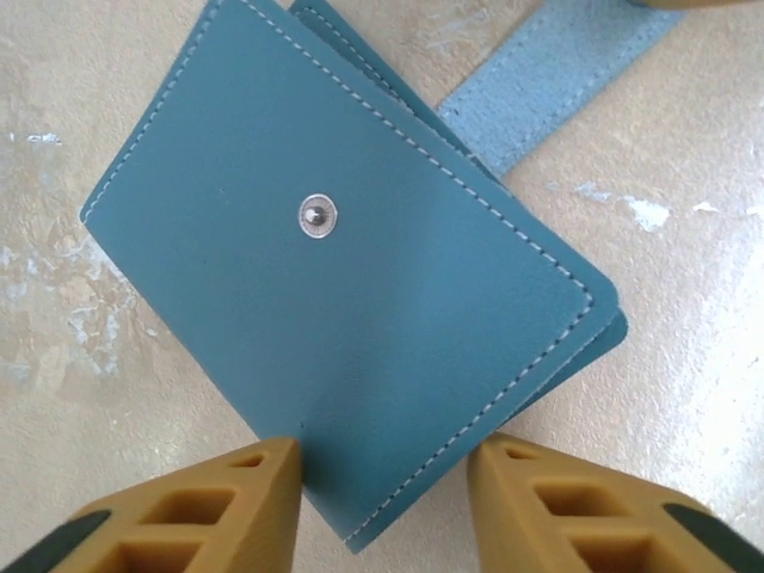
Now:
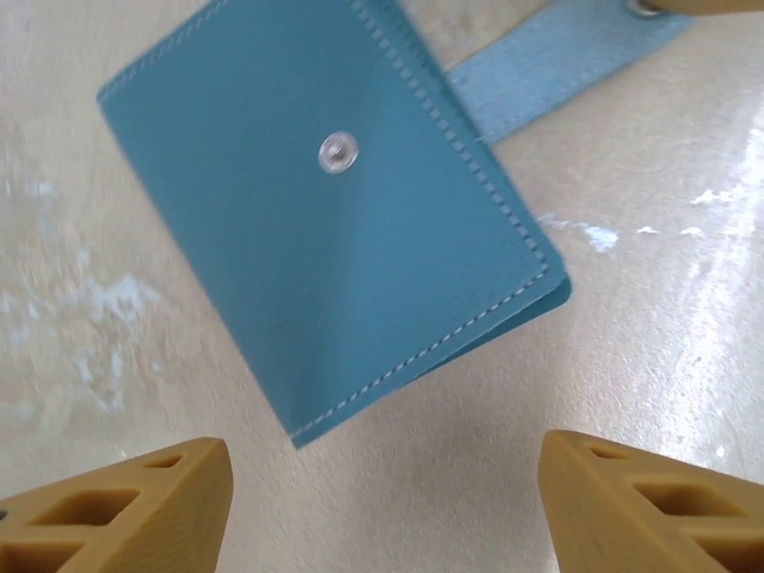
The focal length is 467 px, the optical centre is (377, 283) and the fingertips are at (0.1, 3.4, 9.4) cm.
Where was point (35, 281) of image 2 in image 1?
[34, 234]
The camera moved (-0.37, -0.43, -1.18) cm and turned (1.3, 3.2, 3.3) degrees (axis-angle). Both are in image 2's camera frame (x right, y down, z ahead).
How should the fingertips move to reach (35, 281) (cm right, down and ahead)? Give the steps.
Same point in image 1: (34, 234)
Lens distortion: small
Without the rotation = (34, 234) rotated by (-1.3, -3.2, -3.3) degrees = (-9, 264)
Parallax in x = -9 - 35 = -44 px
Pixels from centre = -9 - 377 = -386 px
Depth = (focal length × move right - pixels from centre × move ahead) / parallax = (467 × (-0.37) - (-386) × (-1.18)) / (-44) = (-172.79 - 455.48) / (-44) = -628.27 / (-44) = 14.3 cm
Right of the camera = (x - centre x) × depth / focal length = (35 - 377) × 14.3 / 467 = -10.5 cm
Down from the camera = (y - centre y) × depth / focal length = (281 - 283) × 14.3 / 467 = -0.1 cm
From the fingertips = (right, down, depth) - fingertips = (-10.5, -0.1, 14.3) - (0.1, 3.4, 9.4) = (-10.6, -3.5, 4.9) cm
Between the fingers? no
